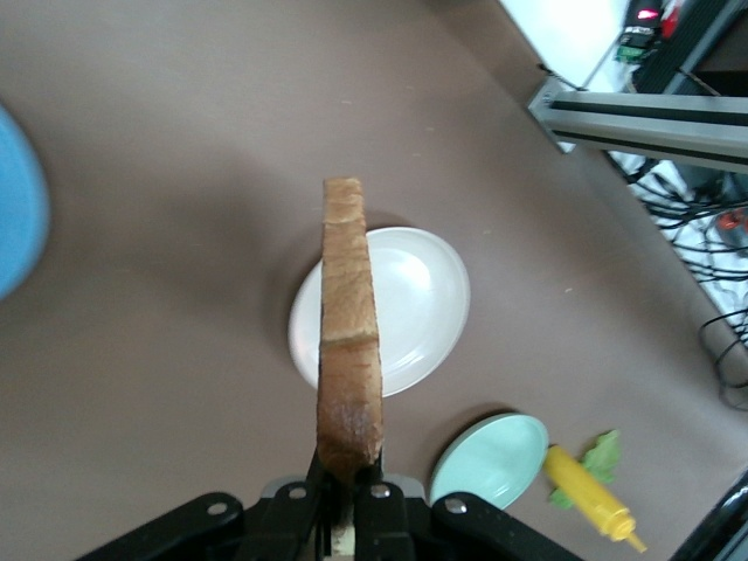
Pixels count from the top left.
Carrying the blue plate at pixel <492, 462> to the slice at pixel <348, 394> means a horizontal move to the left in the frame.
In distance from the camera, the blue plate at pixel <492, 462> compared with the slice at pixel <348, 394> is farther.
